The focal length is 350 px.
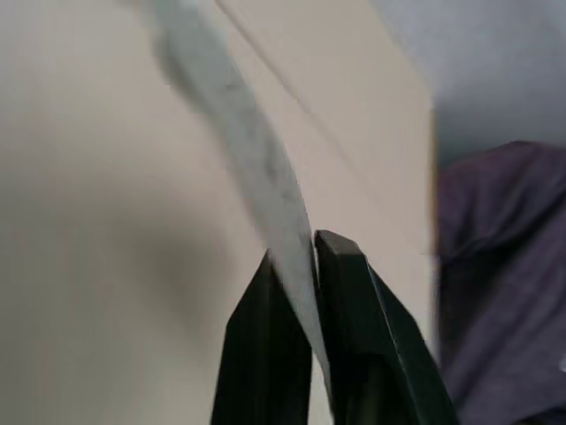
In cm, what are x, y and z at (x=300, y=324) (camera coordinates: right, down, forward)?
(0.4, 2.2, 6.8)

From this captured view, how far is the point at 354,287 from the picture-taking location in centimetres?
6.7

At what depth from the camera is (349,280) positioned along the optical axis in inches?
2.66

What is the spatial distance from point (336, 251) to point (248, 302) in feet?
0.070

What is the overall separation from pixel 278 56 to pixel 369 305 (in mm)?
223

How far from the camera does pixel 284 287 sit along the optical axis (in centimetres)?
7.1

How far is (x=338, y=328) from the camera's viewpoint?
0.208ft

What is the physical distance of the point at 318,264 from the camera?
7.9cm

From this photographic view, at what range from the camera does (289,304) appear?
69 millimetres

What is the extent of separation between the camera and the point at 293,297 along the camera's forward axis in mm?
70

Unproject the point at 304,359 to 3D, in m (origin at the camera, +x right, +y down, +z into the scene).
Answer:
(0.005, 0.028, 0.065)

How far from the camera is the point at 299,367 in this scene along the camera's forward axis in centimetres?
6.4
